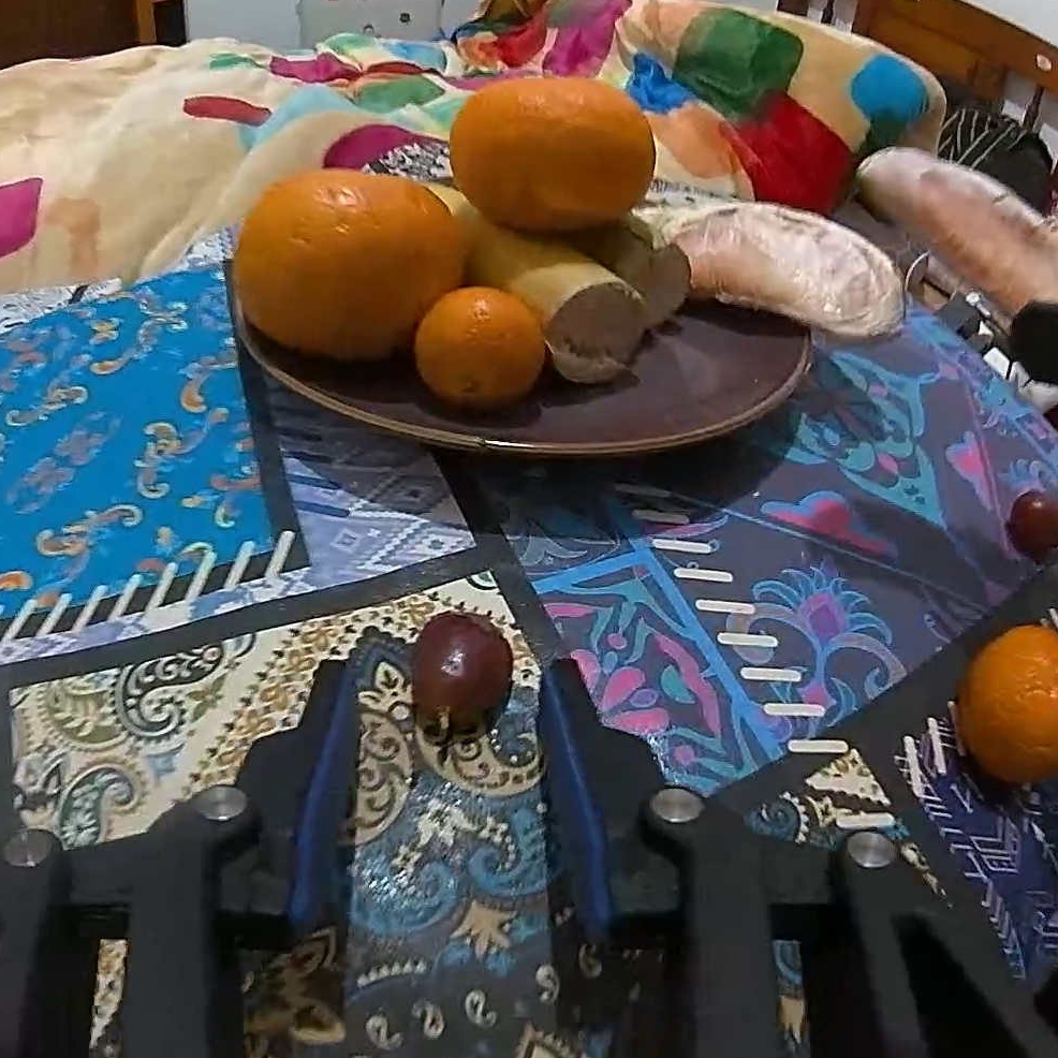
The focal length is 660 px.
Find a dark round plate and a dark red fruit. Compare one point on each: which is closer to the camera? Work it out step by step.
Dark round plate: pixel (720, 365), depth ≈ 19.5 cm
Dark red fruit: pixel (464, 661), depth ≈ 12.0 cm
Compare the depths: 12.0 < 19.5
Closer: dark red fruit
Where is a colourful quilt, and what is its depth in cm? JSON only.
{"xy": [29, 176], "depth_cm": 39.2}
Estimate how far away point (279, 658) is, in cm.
13.5
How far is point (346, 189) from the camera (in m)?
0.16
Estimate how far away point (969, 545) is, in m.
0.16
